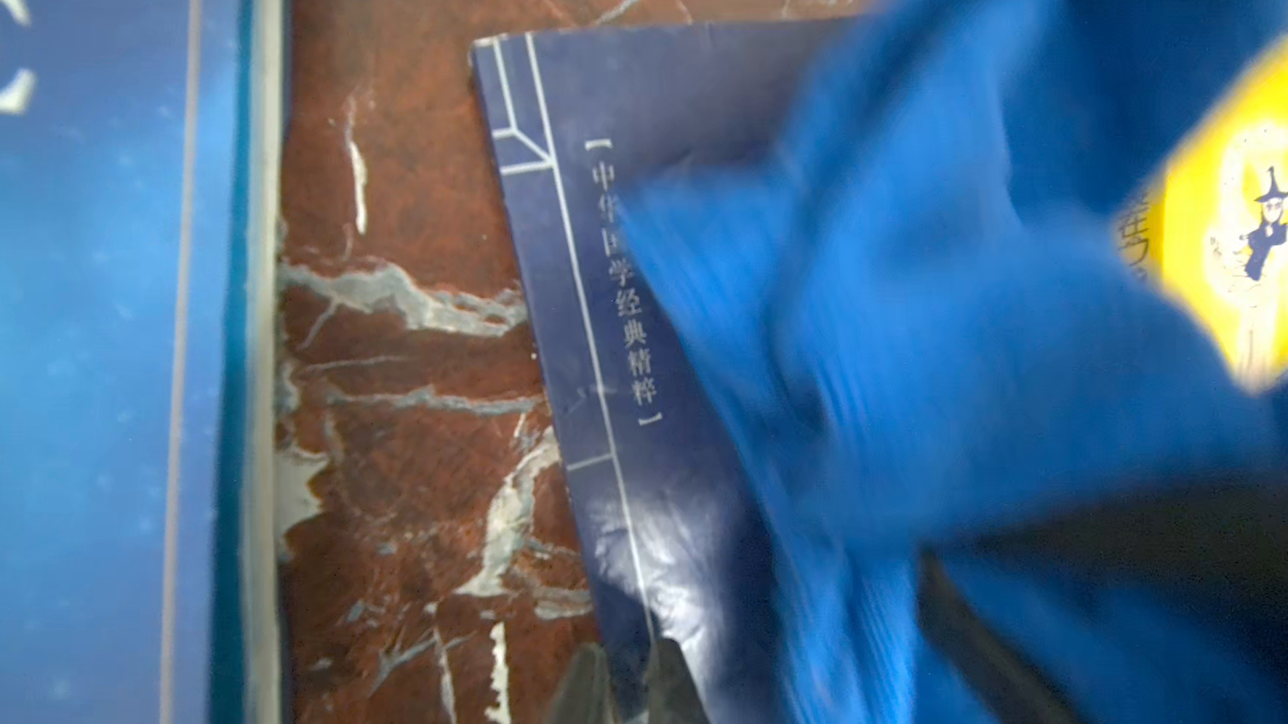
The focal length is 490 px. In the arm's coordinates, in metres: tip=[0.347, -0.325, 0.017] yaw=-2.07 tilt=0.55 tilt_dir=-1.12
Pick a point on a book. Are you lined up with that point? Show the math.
Book: pixel (102, 138)
Spot straight below the gripper: (621, 656)
Error right in the picture ≈ -0.076 m
Error up in the picture ≈ 0.083 m
Picture right, in the arm's axes = (cos(yaw), sin(yaw)) = (cos(-2.07), sin(-2.07)) = (-0.479, -0.878)
Picture up, in the arm's axes = (-sin(yaw), cos(yaw)) = (0.878, -0.479)
Move = error right · picture right + error up · picture up = -0.076 · (-0.479, -0.878) + 0.083 · (0.878, -0.479) = (0.109, 0.027) m
New position = tip + move = (0.347, -0.325) + (0.109, 0.027) = (0.456, -0.298) m
Distance to move = √(0.109² + 0.027²) = 0.112 m
Lined up (within 0.02 m)? 0.112 ≥ 0.02, so no
